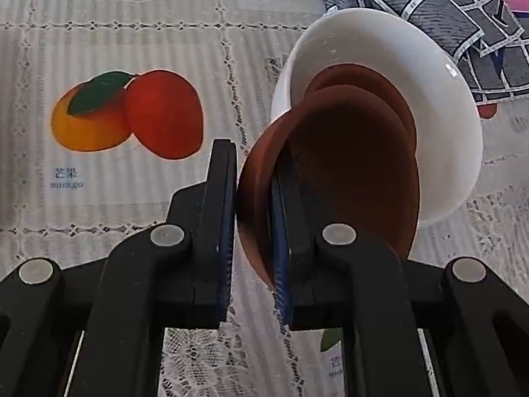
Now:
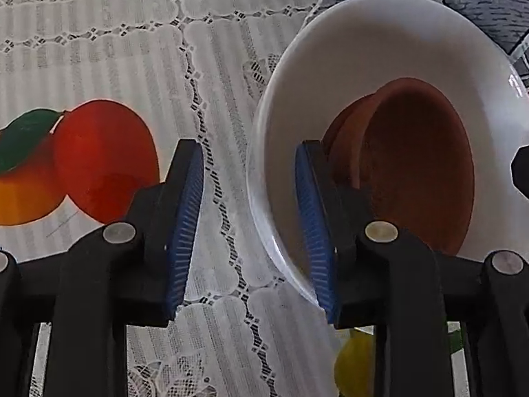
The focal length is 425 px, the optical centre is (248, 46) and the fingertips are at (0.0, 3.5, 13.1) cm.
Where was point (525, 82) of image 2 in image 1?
[475, 97]
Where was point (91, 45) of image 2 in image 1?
[157, 33]
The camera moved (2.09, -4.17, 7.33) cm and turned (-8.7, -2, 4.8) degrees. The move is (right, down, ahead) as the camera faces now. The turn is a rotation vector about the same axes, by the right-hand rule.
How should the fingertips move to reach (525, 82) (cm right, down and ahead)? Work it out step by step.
In image 1: (475, 97)
Lens distortion: large, but it mostly cancels out here
Without the rotation = (475, 97) rotated by (8.7, 2, -4.8) degrees = (494, 13)
Parallax in y = 13 - 82 = -69 px
Pixels from centre = 13 - 46 = -33 px
Depth = (focal length * move down - pixels from centre * move ahead) / parallax = (425 * (-4.17) - (-33) * 7.33) / (-69) = (-1772.25 - (-241.89)) / (-69) = -1530.36 / (-69) = 22.2 cm
Right of the camera ~ 17.2 cm
Down from the camera ~ 2.3 cm
From the fingertips = (right, down, depth) - fingertips = (17.2, 2.3, 22.2) - (0.0, 3.5, 13.1) = (17.2, -1.2, 9.1) cm
Would closing now pinch that exact spot? no
